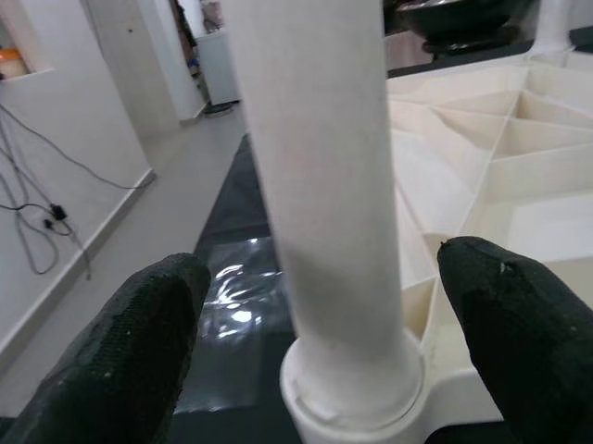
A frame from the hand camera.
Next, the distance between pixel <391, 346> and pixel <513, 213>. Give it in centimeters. Approximately 18.2cm.
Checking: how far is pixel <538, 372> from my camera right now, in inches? Pixel <538, 372> sits about 2.4in away.
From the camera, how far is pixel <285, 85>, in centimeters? Close to 8.1cm.
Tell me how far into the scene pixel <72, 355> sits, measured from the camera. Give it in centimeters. 6.0cm or so.
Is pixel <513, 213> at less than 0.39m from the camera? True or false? True.
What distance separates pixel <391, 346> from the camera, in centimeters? Maybe 11.4cm.
